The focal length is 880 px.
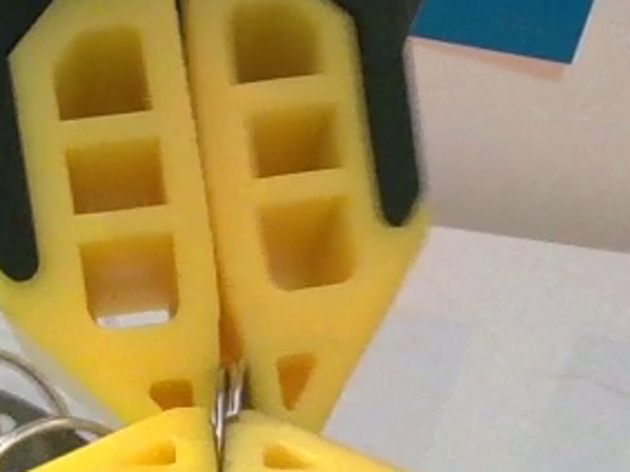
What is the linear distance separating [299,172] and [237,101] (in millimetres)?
14

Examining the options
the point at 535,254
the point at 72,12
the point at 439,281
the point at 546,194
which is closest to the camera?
the point at 72,12

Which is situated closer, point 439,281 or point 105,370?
point 105,370

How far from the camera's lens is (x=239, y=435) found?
0.086 meters

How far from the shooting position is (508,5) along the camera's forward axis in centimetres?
69.2

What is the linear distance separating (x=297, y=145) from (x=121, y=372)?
1.32 inches

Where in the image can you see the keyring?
(223, 386)

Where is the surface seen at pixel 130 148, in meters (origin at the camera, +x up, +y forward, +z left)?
(0.010, 0.097, 0.021)

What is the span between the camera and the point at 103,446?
83mm

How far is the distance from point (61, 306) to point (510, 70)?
0.667 metres

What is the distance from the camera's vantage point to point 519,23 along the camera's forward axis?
0.701 meters

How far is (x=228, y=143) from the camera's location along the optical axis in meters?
0.099

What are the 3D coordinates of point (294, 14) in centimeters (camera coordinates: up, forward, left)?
(2.6, 10.2, 0.2)

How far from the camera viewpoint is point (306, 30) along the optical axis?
102mm

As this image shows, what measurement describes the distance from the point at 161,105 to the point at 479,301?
52.5cm

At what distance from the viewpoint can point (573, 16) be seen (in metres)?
0.707

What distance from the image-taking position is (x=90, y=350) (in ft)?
0.314

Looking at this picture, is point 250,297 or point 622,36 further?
point 622,36
